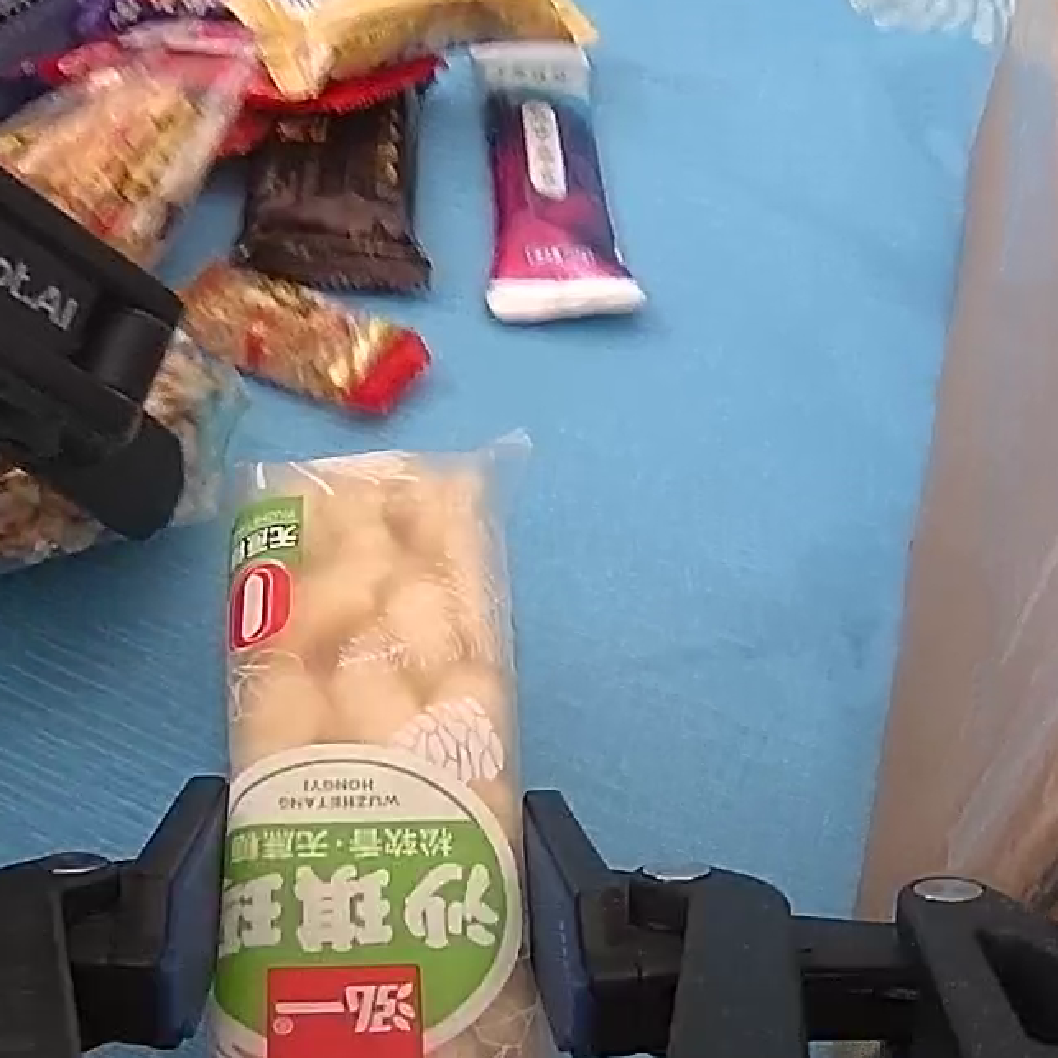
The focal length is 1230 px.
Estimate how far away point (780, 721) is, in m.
0.222
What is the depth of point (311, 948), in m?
0.119
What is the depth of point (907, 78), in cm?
41.4
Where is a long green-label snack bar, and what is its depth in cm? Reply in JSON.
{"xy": [375, 739], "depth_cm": 13.6}
